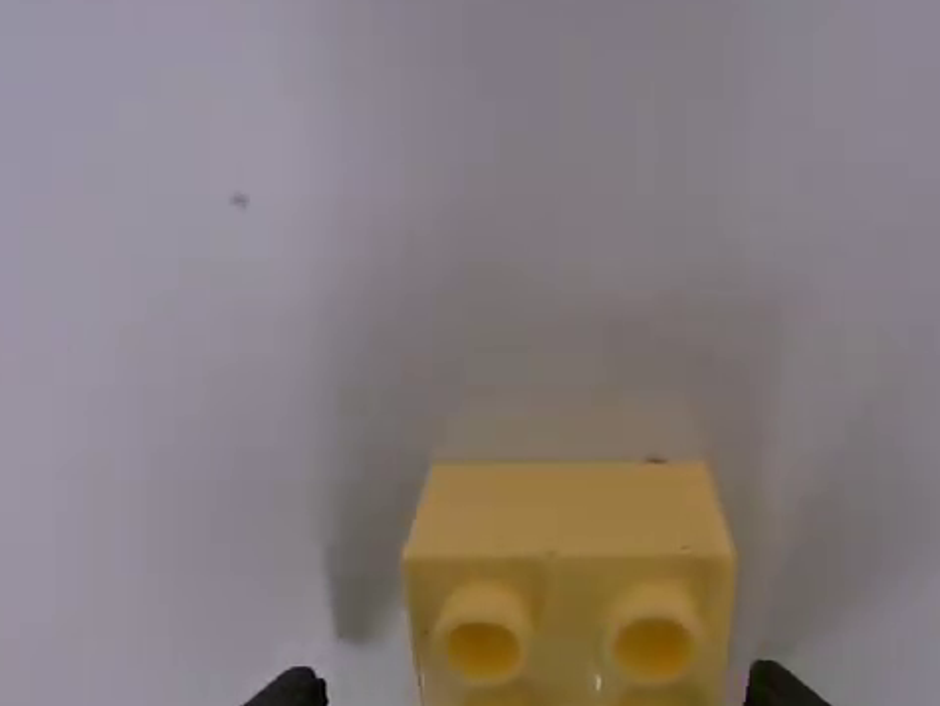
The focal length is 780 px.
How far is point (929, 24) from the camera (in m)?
0.07
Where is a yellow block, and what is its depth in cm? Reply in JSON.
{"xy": [568, 637], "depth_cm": 7.5}
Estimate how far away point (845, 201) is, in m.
0.08
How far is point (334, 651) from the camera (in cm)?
10.4
